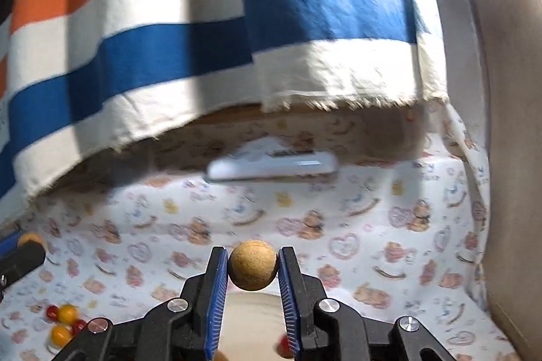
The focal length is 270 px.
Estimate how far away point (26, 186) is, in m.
0.207
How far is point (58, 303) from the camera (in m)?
0.290
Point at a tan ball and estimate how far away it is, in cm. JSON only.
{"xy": [253, 260], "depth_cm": 11.1}
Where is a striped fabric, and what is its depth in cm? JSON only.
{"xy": [92, 23], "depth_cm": 20.9}
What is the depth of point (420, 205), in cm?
26.0
